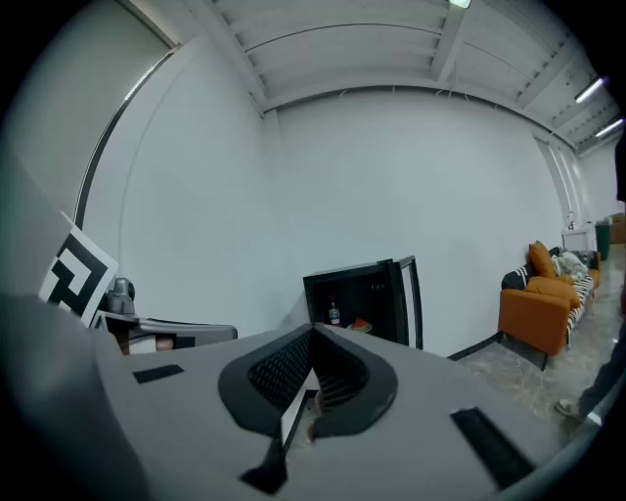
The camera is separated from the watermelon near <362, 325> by 31 inches.
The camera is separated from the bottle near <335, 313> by 33 inches.
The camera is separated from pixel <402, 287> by 20 inches.
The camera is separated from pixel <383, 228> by 38 inches.
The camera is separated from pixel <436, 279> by 34 inches.
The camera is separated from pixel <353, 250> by 39 inches.
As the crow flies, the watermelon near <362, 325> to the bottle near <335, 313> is 7 inches.
